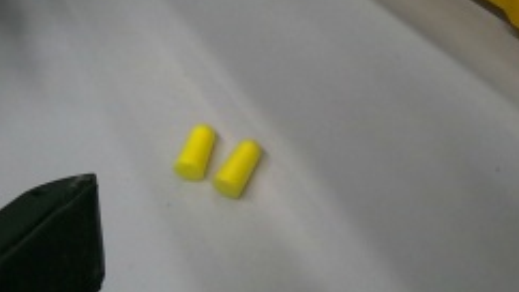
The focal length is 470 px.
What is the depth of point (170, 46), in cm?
25.0
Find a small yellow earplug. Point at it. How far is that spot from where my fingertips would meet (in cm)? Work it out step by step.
Where the fingertips would meet: at (317, 181), depth ≈ 11.2 cm
Small yellow earplug: at (232, 179), depth ≈ 18.3 cm
Forward = object depth − fingertip depth = 18.3 − 11.2 = 7.1 cm
Right of the fingertips ≈ -2.8 cm
Down from the fingertips ≈ 0.3 cm
Straight-line distance = √(forward² + right² + down²) = √(7.1² + (-2.8)² + 0.3²) = 7.6 cm
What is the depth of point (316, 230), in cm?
17.7
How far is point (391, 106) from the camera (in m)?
0.206
